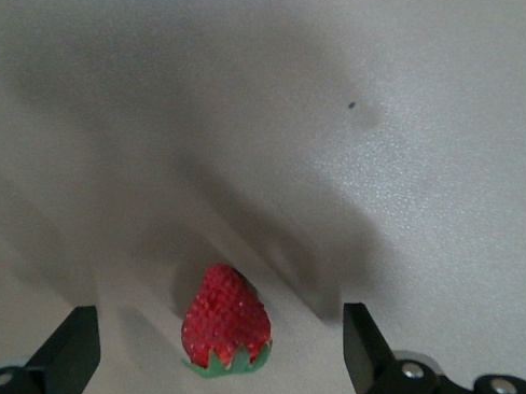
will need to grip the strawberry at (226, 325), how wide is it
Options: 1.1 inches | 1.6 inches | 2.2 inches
1.1 inches
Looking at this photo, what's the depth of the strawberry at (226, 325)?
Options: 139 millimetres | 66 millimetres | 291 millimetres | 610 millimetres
139 millimetres
